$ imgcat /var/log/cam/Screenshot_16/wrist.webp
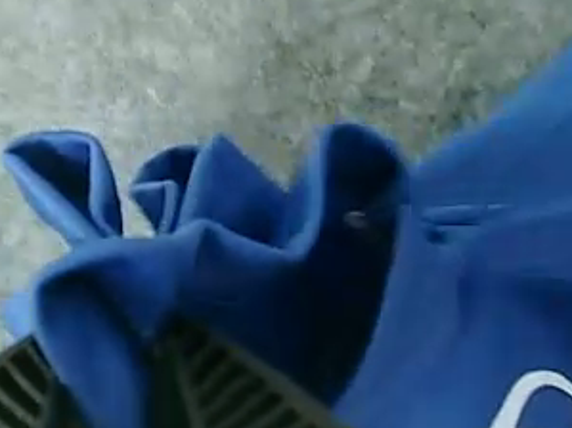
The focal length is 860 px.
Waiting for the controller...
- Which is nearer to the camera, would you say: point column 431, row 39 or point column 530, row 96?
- point column 530, row 96
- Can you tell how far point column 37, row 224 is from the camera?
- 30.2 centimetres
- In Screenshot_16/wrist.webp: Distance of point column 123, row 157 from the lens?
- 30.3 centimetres
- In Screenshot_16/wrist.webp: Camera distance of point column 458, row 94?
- 28.5 centimetres
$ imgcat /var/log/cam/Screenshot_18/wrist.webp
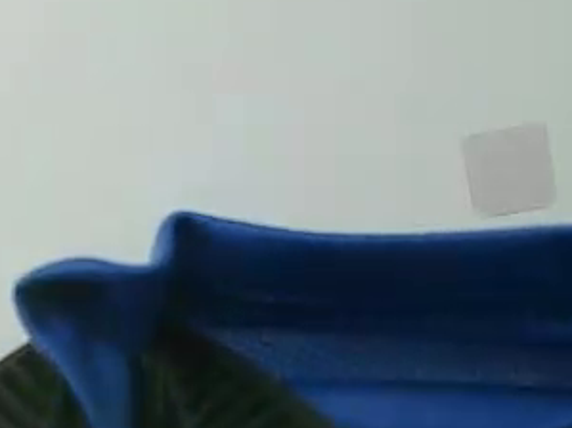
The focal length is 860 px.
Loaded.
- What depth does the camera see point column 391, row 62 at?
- 58.4 centimetres
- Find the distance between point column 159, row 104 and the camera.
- 57.1 centimetres
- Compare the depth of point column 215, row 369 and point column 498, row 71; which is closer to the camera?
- point column 215, row 369
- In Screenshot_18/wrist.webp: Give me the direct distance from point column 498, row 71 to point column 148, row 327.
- 50.2 centimetres
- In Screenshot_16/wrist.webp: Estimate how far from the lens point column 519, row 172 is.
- 24.1 centimetres
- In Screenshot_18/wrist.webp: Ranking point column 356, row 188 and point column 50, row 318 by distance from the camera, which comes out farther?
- point column 356, row 188
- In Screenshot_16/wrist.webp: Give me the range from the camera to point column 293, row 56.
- 29.7 centimetres
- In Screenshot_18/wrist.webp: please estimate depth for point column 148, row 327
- 12.8 centimetres
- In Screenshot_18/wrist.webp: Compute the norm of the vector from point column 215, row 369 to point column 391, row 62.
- 48.7 centimetres
